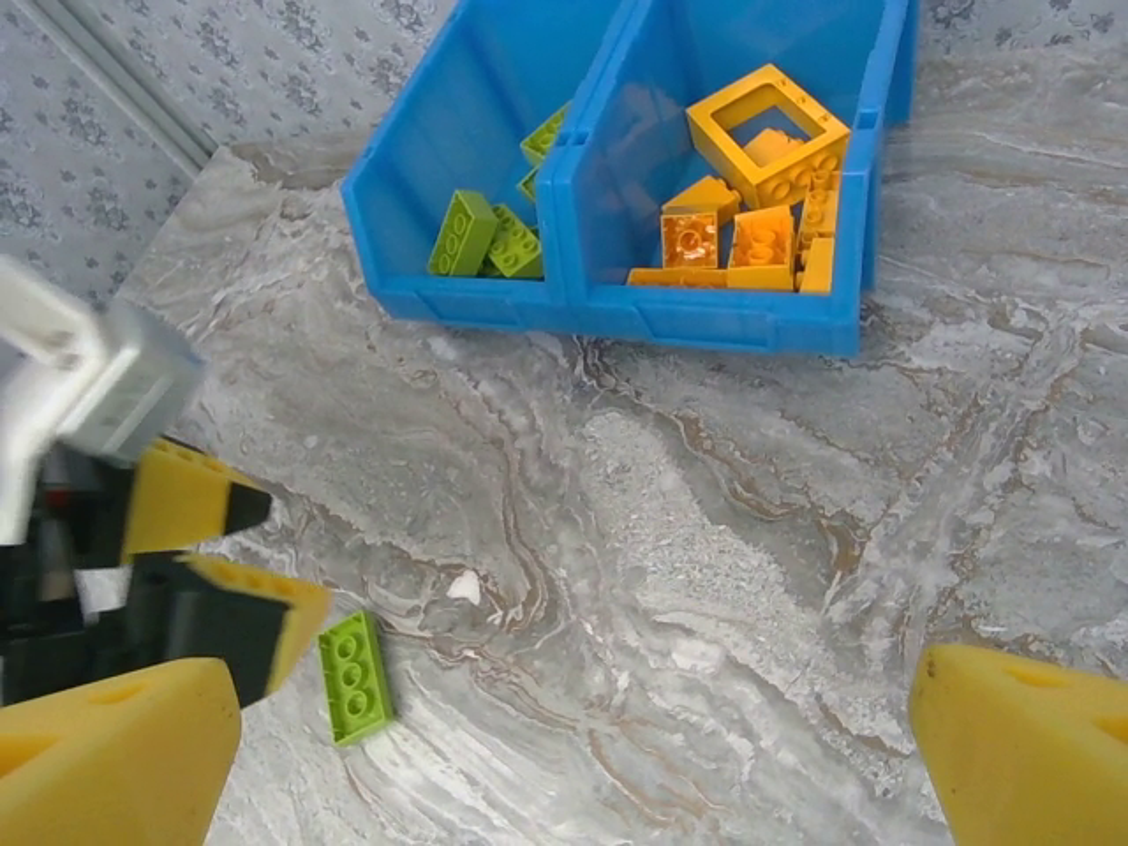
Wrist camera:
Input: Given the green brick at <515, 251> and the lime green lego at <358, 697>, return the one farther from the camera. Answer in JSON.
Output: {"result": "green brick"}
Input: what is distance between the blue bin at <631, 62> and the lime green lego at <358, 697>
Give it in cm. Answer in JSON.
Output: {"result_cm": 38.5}
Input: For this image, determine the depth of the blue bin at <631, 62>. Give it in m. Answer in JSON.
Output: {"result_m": 0.394}
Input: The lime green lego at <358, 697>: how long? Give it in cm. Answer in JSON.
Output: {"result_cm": 6.5}
